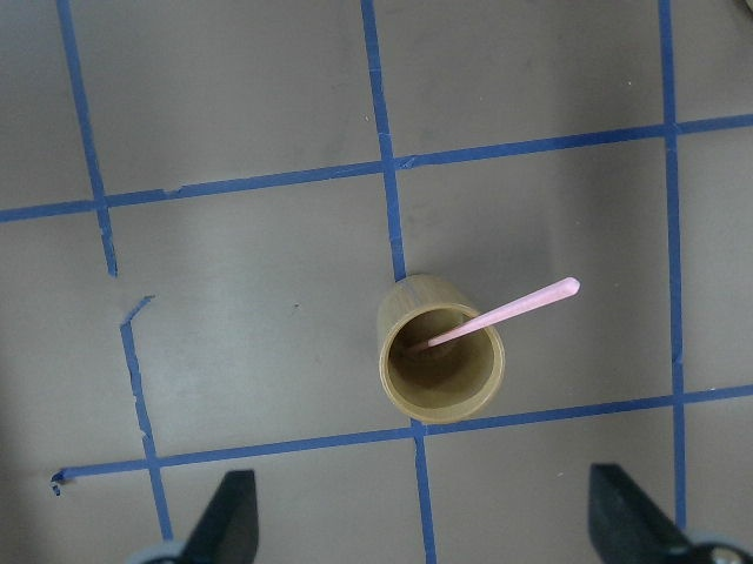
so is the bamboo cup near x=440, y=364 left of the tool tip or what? nope
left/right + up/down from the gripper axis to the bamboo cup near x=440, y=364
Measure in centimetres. The sideways and vertical offset from the gripper's axis to the bamboo cup near x=440, y=364 is 3.8 centimeters to the right and 3.8 centimeters down.
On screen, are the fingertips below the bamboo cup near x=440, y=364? Yep.
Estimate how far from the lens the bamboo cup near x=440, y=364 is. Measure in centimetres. The depth at the bamboo cup near x=440, y=364 is 45.2 centimeters.
